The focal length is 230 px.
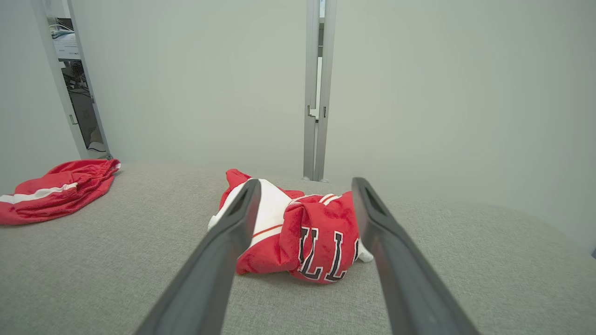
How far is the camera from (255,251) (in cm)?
26.0

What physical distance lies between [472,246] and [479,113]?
1.610 ft

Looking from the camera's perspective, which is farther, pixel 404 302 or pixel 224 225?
pixel 224 225

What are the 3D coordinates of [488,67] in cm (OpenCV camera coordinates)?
(51.4, -27.2, 60.5)

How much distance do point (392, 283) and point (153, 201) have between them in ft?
1.536

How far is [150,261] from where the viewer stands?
0.974 ft

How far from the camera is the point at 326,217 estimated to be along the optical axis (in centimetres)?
26.5

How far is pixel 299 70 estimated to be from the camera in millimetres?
734

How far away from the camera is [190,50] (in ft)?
2.635

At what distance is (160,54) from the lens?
83.8cm

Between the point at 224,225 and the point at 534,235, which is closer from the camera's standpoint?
the point at 224,225

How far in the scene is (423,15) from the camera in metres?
0.601

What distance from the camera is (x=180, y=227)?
356mm

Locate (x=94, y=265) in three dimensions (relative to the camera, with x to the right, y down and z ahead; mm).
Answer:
(-267, 128, 291)

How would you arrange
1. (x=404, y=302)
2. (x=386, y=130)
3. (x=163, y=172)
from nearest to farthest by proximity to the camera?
(x=404, y=302), (x=163, y=172), (x=386, y=130)

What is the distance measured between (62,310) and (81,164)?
16.25 inches

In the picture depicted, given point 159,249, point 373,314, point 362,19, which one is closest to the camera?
point 373,314

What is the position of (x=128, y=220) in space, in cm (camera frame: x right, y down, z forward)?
(-27.8, 8.6, 37.2)

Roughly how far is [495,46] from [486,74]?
7.0 cm

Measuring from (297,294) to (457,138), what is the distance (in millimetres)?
685

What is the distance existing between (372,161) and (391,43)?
360mm

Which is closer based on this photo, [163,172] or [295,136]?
[163,172]

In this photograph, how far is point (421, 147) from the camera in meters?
0.721
